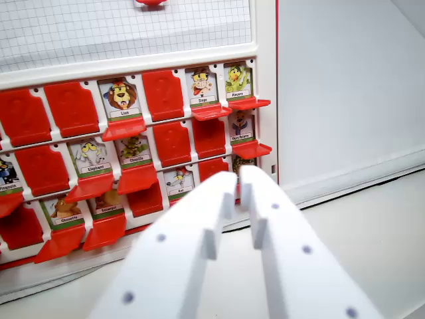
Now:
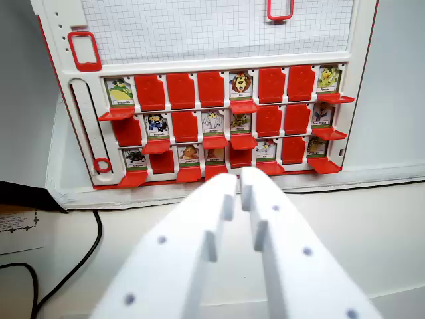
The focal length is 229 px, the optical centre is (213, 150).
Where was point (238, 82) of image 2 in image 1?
[117, 95]
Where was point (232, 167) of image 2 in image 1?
[134, 215]
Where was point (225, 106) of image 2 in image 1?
[101, 130]
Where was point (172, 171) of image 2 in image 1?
[41, 240]
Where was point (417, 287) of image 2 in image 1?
out of view
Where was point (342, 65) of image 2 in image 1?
[251, 61]
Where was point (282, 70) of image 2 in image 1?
[175, 73]
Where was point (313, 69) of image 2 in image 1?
[215, 69]
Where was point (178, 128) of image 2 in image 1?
[34, 174]
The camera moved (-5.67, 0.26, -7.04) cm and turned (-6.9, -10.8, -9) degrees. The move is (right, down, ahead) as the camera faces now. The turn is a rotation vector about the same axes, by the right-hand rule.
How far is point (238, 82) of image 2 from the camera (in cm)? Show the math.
Match in image 1: (117, 95)
Lens distortion: small
Corrected for the turn = (117, 95) rotated by (6.9, 10.8, 9) degrees = (173, 58)
Disparity in x = 173 - 238 = -65 px
Pixels from centre = 173 - 213 = -40 px
Depth = (focal length × move right - pixels from centre × move ahead) / disparity = (229 × (-5.67) - (-40) × (-7.04)) / (-65) = (-1298.43 - 281.6) / (-65) = -1580.03 / (-65) = 24.3 cm
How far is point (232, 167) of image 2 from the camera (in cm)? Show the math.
Match in image 1: (134, 215)
Lens distortion: small
Corrected for the turn = (134, 215) rotated by (6.9, 10.8, 9) degrees = (175, 175)
Disparity in x = 175 - 232 = -57 px
Pixels from centre = 175 - 213 = -38 px
Depth = (focal length × move right - pixels from centre × move ahead) / disparity = (229 × (-5.67) - (-38) × (-7.04)) / (-57) = (-1298.43 - 267.52) / (-57) = -1565.95 / (-57) = 27.5 cm
